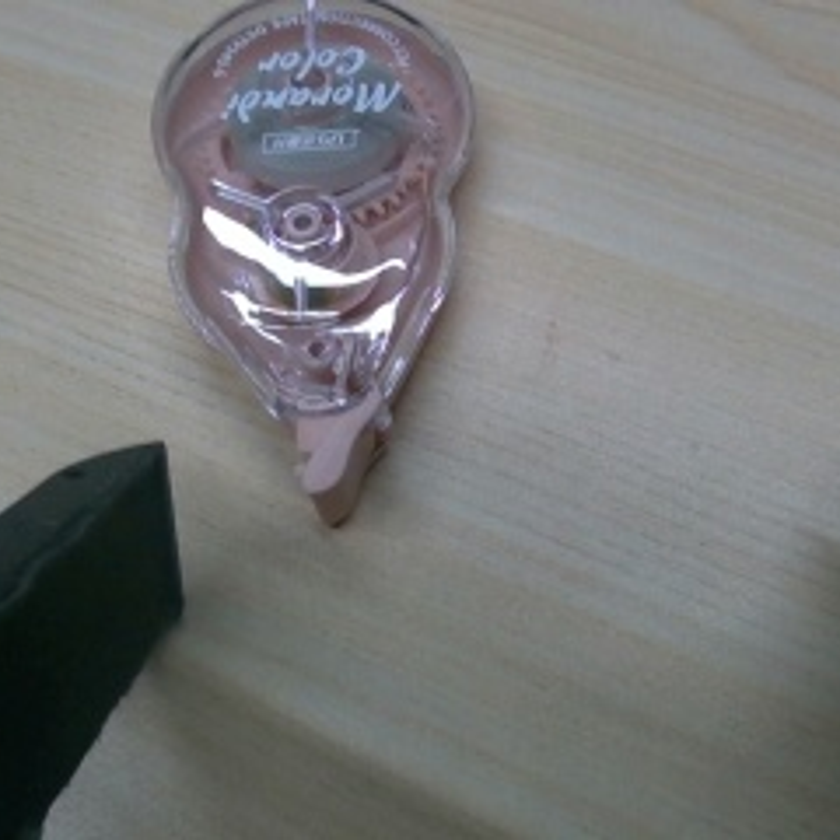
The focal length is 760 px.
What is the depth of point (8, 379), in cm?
11.7
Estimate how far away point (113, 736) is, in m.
0.10
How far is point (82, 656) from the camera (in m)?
0.07
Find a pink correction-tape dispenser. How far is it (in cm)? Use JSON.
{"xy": [316, 96], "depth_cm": 12.2}
